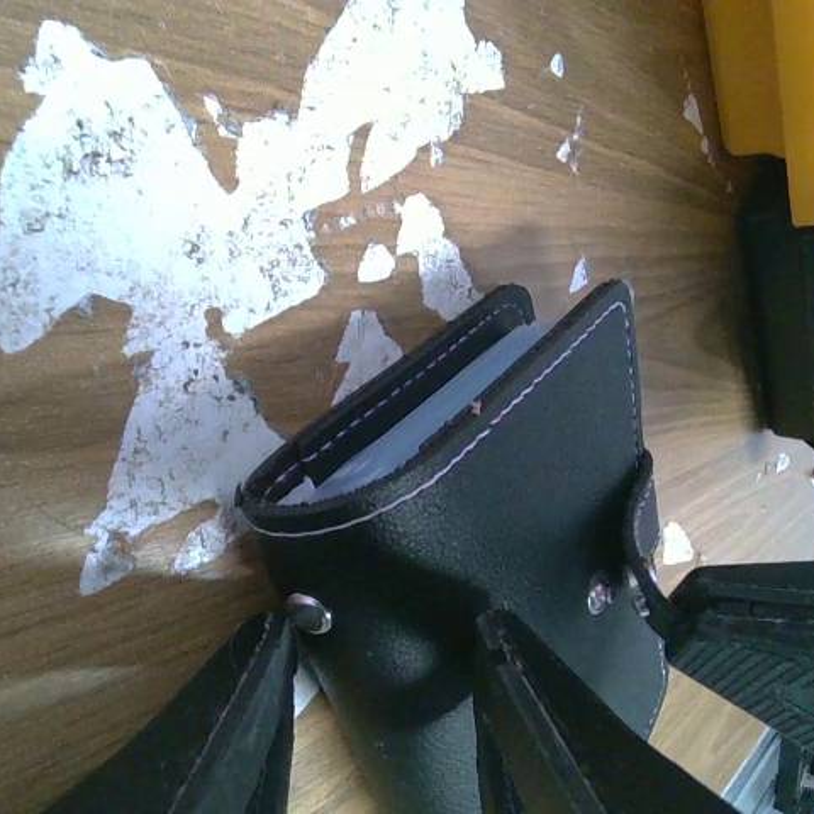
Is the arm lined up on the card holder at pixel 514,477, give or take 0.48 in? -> no
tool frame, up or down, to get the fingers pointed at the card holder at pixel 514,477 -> up
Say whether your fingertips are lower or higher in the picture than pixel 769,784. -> higher
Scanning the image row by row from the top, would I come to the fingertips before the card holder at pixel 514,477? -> no
